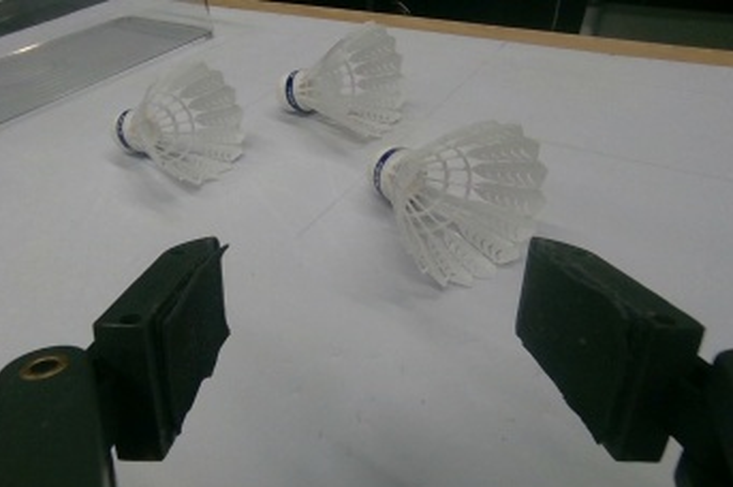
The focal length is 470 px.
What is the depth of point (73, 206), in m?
0.250
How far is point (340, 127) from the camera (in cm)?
29.3
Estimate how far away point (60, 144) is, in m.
0.305
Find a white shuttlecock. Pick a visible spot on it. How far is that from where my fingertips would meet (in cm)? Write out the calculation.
Where the fingertips would meet: pixel (371, 291), depth: about 11.2 cm
White shuttlecock: pixel (347, 88), depth: about 27.9 cm
Forward = object depth - fingertip depth = 27.9 - 11.2 = 16.7 cm
Right of the fingertips: about -0.1 cm
Down from the fingertips: about -11.0 cm
Total distance = sqrt(forward^2 + right^2 + down^2) = sqrt(16.7^2 + (-0.1)^2 + (-11.0)^2) = 20.0 cm
